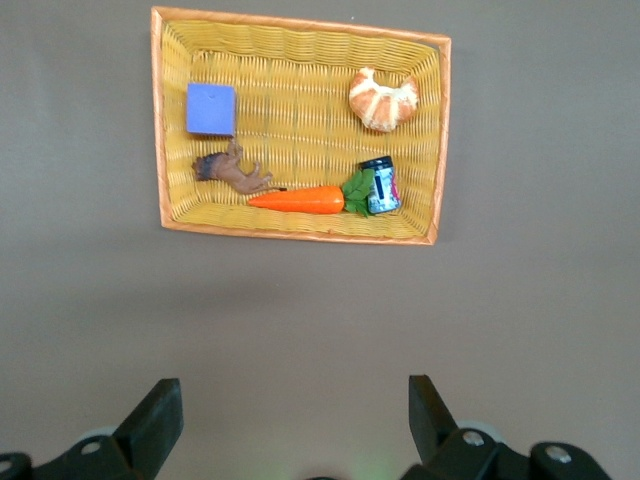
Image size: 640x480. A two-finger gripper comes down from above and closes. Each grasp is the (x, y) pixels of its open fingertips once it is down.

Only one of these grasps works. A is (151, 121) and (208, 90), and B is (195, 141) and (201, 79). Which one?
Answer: B

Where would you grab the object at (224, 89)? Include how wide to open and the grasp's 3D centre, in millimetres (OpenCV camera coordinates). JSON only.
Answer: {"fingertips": [[205, 142], [224, 82]], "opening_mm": 86, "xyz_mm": [-150, -180, 537]}

